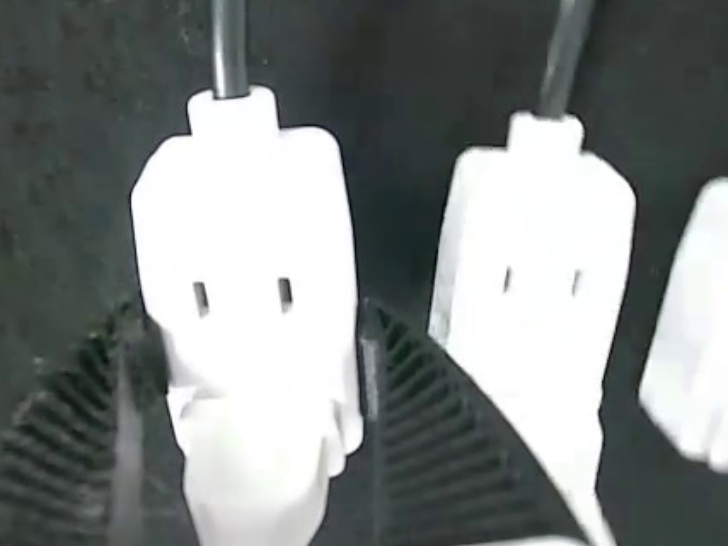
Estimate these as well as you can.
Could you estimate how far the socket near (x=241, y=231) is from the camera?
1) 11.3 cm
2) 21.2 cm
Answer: 1) 11.3 cm
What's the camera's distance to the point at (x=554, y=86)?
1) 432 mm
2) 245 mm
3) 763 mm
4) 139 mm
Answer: 4) 139 mm
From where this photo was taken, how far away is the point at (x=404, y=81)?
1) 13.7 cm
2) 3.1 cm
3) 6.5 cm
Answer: 1) 13.7 cm
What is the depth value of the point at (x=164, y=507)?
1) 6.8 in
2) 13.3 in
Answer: 1) 6.8 in
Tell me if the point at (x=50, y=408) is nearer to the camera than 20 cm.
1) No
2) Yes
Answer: 2) Yes
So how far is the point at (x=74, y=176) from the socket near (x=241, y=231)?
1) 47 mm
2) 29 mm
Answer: 1) 47 mm
